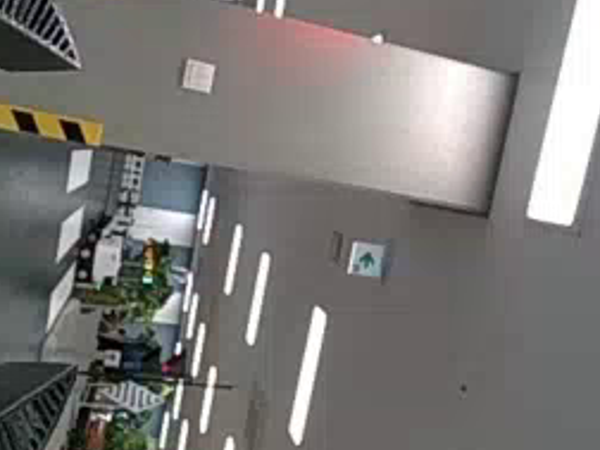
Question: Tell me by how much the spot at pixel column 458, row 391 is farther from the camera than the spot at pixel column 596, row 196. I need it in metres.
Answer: 0.62 metres.

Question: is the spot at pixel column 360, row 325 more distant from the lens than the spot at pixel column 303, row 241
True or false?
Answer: False.

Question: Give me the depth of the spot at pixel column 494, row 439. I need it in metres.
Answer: 2.37 metres.

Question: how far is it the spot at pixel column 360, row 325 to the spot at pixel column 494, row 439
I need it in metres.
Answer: 1.57 metres.

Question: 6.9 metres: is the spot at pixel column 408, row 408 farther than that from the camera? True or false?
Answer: False.

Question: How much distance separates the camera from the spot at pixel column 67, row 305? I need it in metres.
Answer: 7.90 metres.

